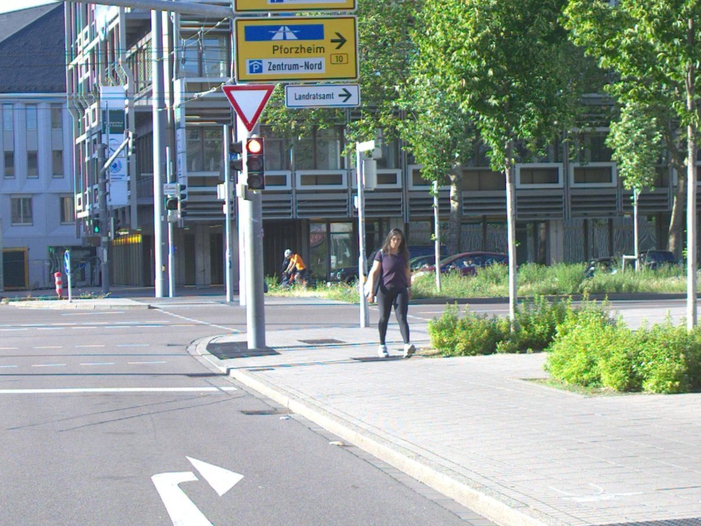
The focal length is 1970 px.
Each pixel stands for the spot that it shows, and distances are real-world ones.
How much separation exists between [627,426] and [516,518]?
4842 millimetres

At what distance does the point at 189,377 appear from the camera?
82.8 ft

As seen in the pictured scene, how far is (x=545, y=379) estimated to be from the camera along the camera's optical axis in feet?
70.3

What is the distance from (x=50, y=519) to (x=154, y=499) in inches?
39.8

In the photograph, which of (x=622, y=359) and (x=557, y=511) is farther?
(x=622, y=359)

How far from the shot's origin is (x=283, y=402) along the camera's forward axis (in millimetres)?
20935

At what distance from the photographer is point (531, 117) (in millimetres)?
26880

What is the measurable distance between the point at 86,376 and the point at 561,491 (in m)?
14.0

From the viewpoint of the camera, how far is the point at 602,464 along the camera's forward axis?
525 inches

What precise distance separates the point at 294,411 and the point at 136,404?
5.68ft

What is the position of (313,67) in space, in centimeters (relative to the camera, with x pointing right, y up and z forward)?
(-58, 299, 3041)

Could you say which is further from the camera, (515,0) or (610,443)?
(515,0)

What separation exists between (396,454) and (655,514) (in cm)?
425

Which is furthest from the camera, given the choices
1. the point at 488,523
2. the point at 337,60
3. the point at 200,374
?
the point at 337,60

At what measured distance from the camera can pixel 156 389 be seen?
22800mm

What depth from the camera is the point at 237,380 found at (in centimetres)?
2423

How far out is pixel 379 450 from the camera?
15705mm

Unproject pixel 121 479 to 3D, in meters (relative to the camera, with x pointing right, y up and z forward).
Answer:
(-1.60, -1.50, 13.71)

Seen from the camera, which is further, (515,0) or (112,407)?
(515,0)

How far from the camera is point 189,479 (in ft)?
45.1

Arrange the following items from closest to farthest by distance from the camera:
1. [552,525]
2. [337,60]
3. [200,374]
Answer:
1. [552,525]
2. [200,374]
3. [337,60]

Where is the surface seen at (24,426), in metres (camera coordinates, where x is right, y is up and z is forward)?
(-2.99, -1.49, 18.03)

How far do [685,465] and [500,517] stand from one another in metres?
2.04
